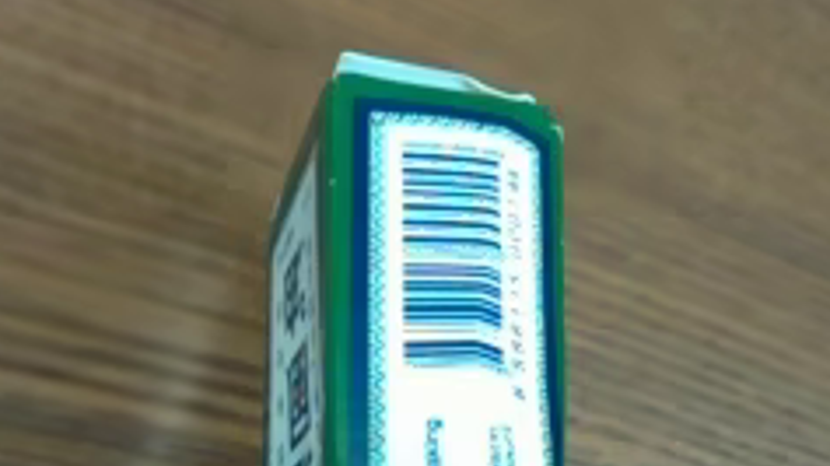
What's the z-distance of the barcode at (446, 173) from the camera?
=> 0.089 m
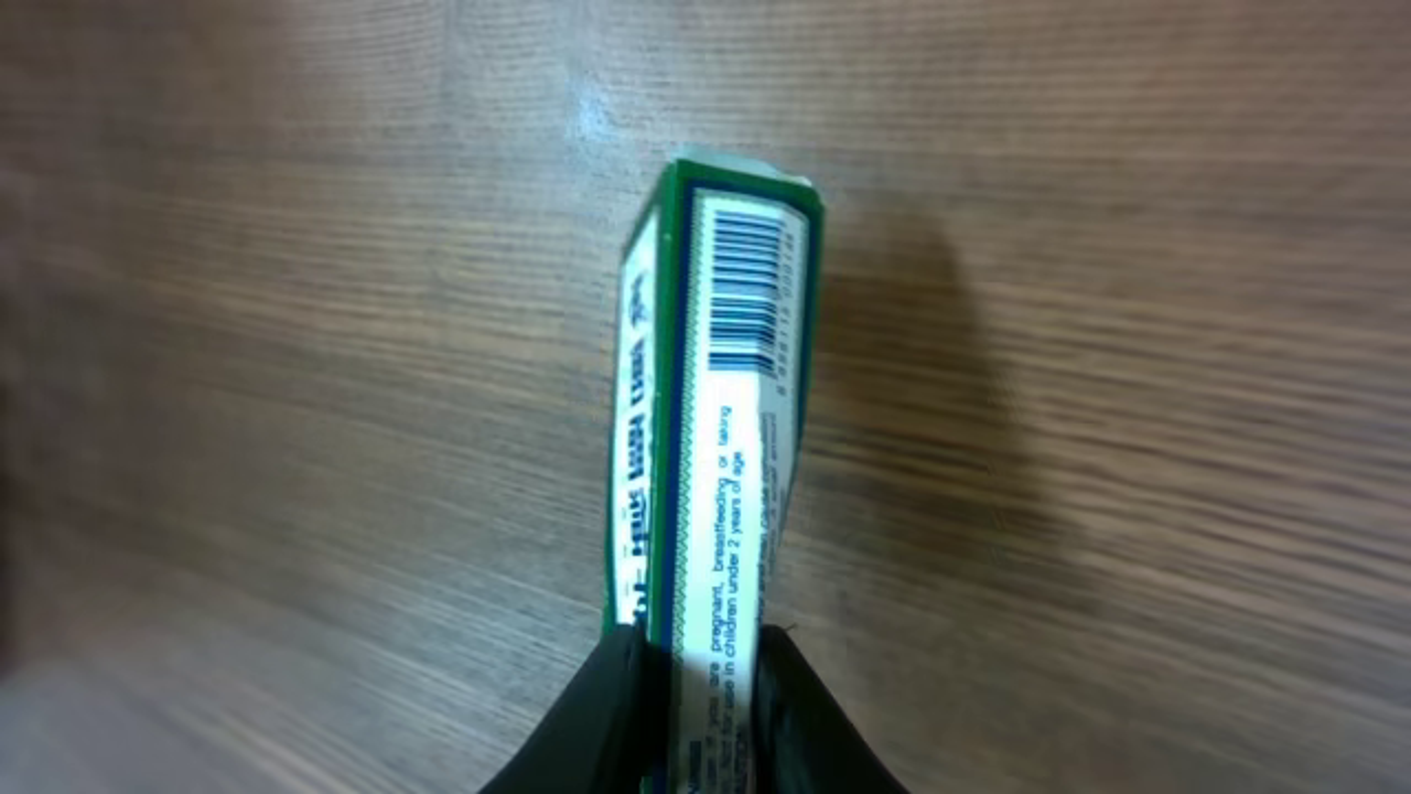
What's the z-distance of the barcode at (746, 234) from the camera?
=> 0.081 m
